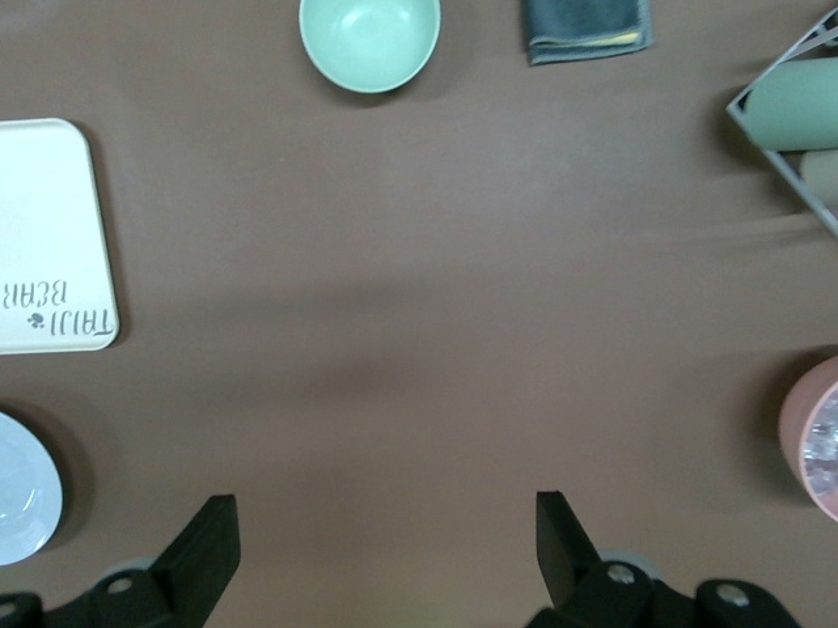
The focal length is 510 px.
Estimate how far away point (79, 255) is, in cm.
59.3
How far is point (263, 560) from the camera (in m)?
0.66
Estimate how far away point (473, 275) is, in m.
0.57
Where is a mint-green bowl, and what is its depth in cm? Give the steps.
Location: (369, 41)
Edge pixels: (304, 47), (435, 47)
Size in pixels = 435 - 304 = 131 px
Actual size ~ 13.0 cm
Depth = focal length * actual size / size in pixels = 510 * 13.0 / 131 = 50.6 cm
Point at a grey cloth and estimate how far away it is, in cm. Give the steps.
Location: (588, 28)
Edge pixels: (525, 32), (650, 32)
Size in pixels = 650 - 525 = 125 px
Actual size ~ 12.5 cm
Depth = focal length * actual size / size in pixels = 510 * 12.5 / 125 = 51.0 cm
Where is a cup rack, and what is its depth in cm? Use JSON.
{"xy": [774, 158], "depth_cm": 52.1}
